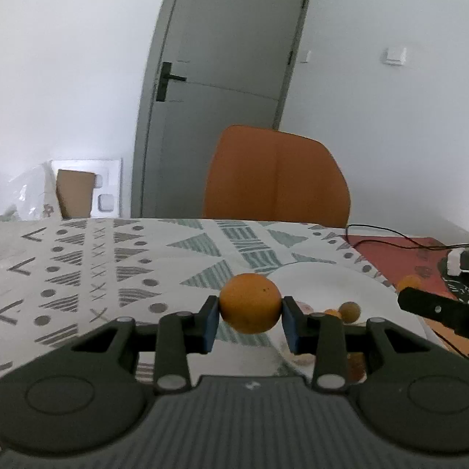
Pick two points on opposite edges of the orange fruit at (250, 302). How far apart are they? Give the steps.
Actual span ≈ 3.3 cm
Edge pixels: (250, 273), (250, 333)
Span in the image = 333 - 273 = 60 px
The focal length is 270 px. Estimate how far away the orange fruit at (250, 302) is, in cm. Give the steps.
Distance from the camera = focal length · actual span / span in the image = 270 · 3.3 / 60 = 14.8 cm
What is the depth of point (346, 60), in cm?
105.4
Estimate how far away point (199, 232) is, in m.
0.42
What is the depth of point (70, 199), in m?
1.29
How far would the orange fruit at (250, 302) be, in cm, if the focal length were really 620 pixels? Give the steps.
Distance from the camera = focal length · actual span / span in the image = 620 · 3.3 / 60 = 34.1 cm
